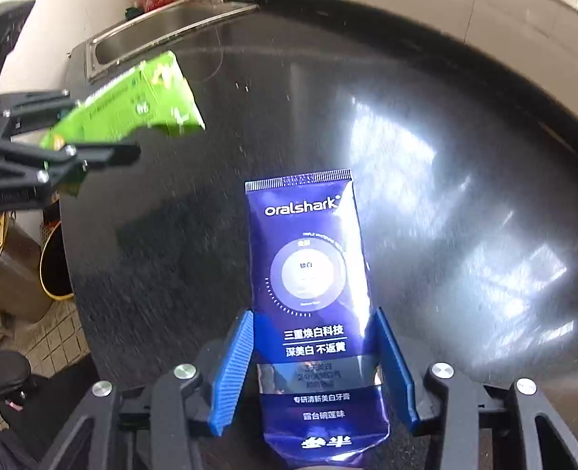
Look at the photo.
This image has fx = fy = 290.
In this image, the depth of the carton at [132, 108] is roughly 0.150 m.
A string stretched from the carton at [132, 108] to the dark blue toothpaste tube at [313, 313] would measure 0.157 m.
The camera depth at the dark blue toothpaste tube at [313, 313] is 0.111 m.
The distance between the lens and point [373, 263] is 0.169 m.
